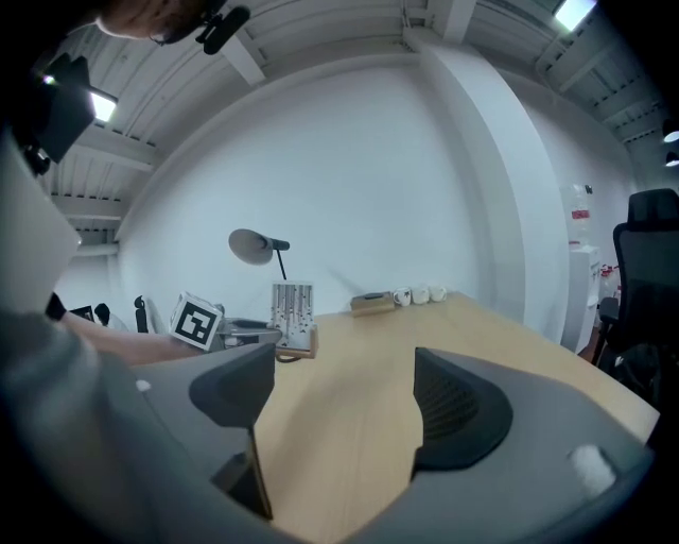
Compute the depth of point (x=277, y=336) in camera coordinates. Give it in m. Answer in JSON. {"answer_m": 0.287}
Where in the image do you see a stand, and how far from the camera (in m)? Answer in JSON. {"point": [313, 343], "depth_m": 0.301}
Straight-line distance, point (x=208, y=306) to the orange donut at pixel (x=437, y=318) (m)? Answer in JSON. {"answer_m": null}
